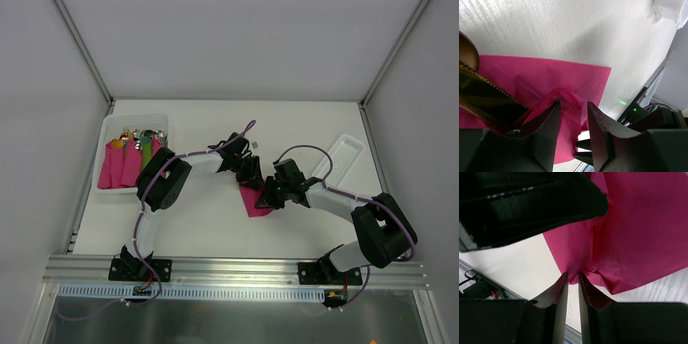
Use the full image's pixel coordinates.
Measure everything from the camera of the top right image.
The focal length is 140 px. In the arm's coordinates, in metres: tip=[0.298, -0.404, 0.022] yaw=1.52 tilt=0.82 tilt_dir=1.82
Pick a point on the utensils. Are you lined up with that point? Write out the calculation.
Utensils: at (484, 89)
Spot straight below the gripper: (567, 104)
Gap right in the image ~ -0.064 m
Gap up in the image ~ 0.055 m
Image right, in the arm's axes = (cos(yaw), sin(yaw)) = (cos(1.52), sin(1.52)) = (0.051, 0.999)
Image up, in the arm's axes = (-sin(yaw), cos(yaw)) = (-0.999, 0.051)
Move = gap right * image right + gap up * image up = -0.064 * (0.051, 0.999) + 0.055 * (-0.999, 0.051) = (-0.058, -0.061) m
Goal = tip + move = (0.298, -0.404) + (-0.058, -0.061) = (0.240, -0.465) m
Length of the move = sqrt((-0.058)**2 + (-0.061)**2) = 0.084 m
Lined up (within 0.02 m)? 0.084 >= 0.02, so no
